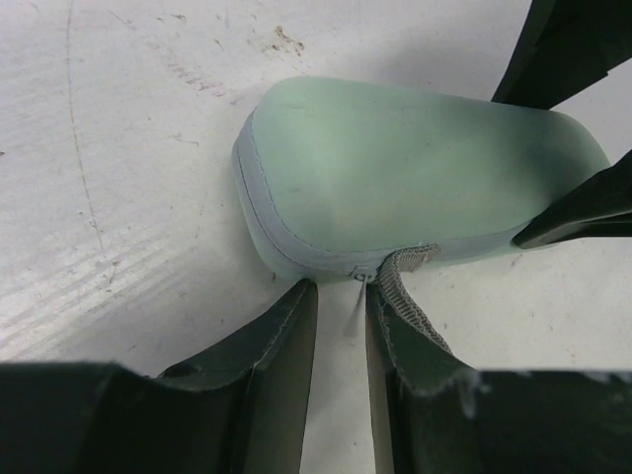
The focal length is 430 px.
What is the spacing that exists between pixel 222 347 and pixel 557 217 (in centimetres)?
13.6

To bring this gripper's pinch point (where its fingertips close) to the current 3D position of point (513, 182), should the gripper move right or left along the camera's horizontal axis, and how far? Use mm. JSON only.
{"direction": "right", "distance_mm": 70}

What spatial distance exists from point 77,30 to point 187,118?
0.158 ft

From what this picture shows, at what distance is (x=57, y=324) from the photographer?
0.147 m

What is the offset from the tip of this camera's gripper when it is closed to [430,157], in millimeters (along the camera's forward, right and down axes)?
(2, 33, -47)

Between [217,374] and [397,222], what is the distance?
89 mm

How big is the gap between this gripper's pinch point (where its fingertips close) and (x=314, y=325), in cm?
1.7

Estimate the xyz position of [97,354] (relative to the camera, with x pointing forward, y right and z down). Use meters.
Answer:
(0.150, -0.073, 0.040)

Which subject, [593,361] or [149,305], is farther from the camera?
[593,361]

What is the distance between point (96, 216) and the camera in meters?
0.157

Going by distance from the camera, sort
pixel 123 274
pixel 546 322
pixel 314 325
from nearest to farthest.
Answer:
pixel 314 325 < pixel 123 274 < pixel 546 322

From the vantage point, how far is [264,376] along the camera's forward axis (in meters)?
0.070

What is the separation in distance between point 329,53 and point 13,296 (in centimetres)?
16.2

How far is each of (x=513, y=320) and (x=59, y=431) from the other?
0.764ft

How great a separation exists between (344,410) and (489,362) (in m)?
0.086

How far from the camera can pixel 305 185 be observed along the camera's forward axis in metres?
0.136

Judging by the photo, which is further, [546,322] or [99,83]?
[546,322]

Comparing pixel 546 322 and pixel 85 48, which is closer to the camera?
pixel 85 48

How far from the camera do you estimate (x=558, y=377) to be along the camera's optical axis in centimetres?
3.1

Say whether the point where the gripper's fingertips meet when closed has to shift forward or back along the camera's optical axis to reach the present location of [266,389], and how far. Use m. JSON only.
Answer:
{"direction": "back", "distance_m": 0.079}

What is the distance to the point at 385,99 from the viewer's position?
0.158 m

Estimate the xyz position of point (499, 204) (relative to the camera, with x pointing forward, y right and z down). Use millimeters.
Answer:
(160, 71, -13)

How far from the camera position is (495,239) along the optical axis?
169mm

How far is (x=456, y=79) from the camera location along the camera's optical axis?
0.239 m

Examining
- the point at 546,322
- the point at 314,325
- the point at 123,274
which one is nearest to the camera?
the point at 314,325

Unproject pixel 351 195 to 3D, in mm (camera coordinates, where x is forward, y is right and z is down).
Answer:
(139, 12, -14)

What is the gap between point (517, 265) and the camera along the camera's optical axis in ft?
0.767
